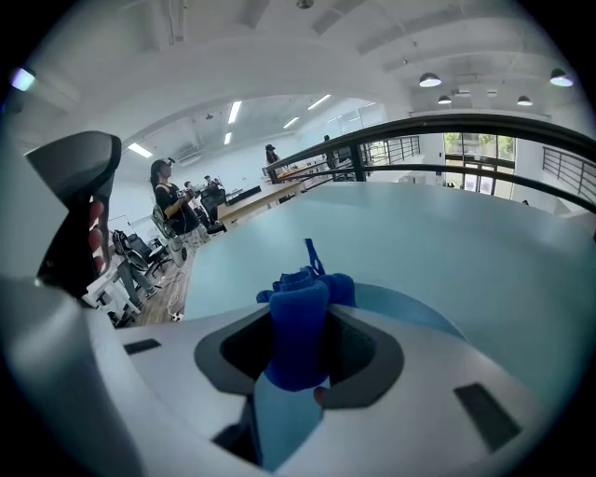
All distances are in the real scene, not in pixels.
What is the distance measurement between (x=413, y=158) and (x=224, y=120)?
735.1cm

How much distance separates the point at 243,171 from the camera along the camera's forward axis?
5798 millimetres

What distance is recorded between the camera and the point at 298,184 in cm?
127.2

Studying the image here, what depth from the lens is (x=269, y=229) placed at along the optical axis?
46.2cm

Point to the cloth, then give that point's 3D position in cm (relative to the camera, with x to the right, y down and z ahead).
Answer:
[300, 326], at (0.1, 5.8, 7.7)

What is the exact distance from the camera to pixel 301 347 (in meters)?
0.077

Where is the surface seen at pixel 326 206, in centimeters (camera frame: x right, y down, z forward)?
(9.8, -9.6, 49.4)

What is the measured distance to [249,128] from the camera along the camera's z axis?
4.983 m

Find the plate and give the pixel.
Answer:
(410, 306)

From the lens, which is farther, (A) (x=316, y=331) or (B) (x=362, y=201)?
(B) (x=362, y=201)

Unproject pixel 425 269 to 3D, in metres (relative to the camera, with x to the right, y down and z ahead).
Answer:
(0.185, 0.054, 0.161)

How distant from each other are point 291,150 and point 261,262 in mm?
7508

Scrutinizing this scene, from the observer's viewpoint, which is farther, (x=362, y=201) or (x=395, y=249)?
(x=362, y=201)

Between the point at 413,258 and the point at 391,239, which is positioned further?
the point at 391,239

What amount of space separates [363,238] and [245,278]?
0.852ft

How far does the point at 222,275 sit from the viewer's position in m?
0.305

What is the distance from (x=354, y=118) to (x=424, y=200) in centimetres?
580.7

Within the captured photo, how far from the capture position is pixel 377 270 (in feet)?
0.639

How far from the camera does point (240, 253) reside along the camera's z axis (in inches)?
14.70
